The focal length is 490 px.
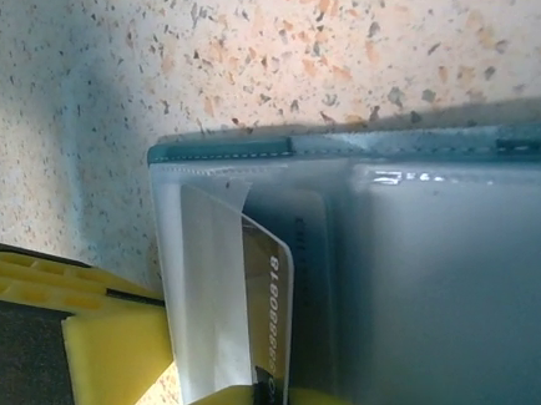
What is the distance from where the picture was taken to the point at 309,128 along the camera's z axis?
9.8 cm

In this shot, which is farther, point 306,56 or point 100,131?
point 100,131

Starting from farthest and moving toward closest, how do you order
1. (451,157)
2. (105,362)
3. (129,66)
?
(129,66) → (105,362) → (451,157)

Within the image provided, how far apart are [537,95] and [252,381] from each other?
0.069 m

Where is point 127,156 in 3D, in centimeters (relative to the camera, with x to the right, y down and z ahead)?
(-4.5, -1.5, 15.6)

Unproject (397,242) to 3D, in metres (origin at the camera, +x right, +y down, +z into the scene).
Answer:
(0.021, 0.007, 0.081)

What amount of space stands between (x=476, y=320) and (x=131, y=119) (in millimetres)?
115

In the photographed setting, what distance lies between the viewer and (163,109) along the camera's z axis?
13.5 cm

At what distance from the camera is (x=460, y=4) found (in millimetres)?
73

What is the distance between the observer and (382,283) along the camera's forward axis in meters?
0.084

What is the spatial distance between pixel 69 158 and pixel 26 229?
85mm

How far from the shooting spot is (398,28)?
0.264 ft

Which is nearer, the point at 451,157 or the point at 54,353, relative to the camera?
the point at 451,157

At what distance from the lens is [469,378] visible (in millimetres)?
75

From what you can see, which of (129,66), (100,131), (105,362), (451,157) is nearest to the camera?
(451,157)

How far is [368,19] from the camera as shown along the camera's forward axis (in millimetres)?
84

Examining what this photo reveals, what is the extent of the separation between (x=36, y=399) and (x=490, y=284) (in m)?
0.101

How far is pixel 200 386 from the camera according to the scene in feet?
0.413

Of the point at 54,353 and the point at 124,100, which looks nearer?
the point at 54,353

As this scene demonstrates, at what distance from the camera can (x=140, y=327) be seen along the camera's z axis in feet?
0.423

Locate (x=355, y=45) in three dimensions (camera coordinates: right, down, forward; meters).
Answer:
(0.015, -0.027, 0.087)

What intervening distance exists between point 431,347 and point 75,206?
0.161 meters

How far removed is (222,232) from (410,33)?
5.4 centimetres
